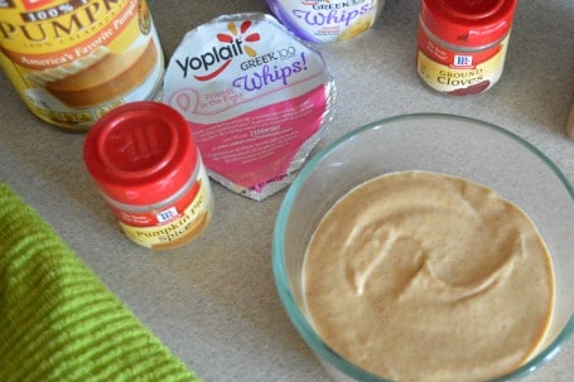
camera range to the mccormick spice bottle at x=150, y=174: 45 cm
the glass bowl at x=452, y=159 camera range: 51 cm
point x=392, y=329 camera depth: 46 cm
